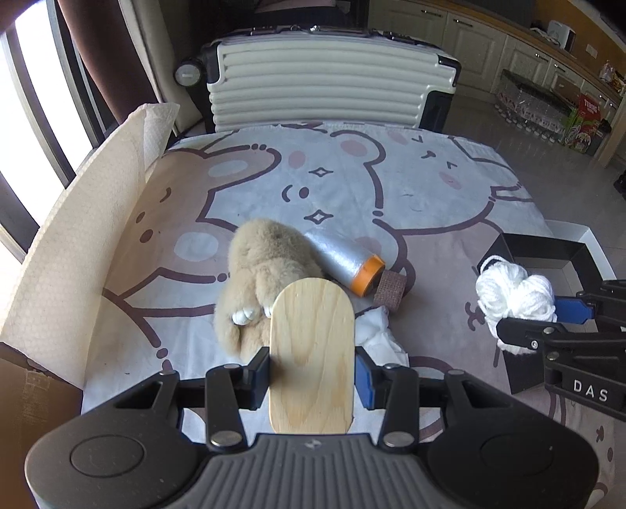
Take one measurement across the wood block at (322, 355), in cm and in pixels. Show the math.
True size ~ 4.1 cm
Endpoints: (270, 355), (354, 356)
Apparent size = sqrt((354 - 270)**2 + (356 - 355)**2) = 84 px
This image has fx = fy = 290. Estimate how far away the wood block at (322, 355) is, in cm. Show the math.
Distance from the camera = focal length * true size / apparent size = 290 * 4.1 / 84 = 14.2 cm
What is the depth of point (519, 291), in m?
0.154
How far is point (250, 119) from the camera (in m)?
0.494
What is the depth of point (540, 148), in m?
0.954
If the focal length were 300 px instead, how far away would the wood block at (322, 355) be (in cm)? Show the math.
Distance from the camera = focal length * true size / apparent size = 300 * 4.1 / 84 = 14.6 cm
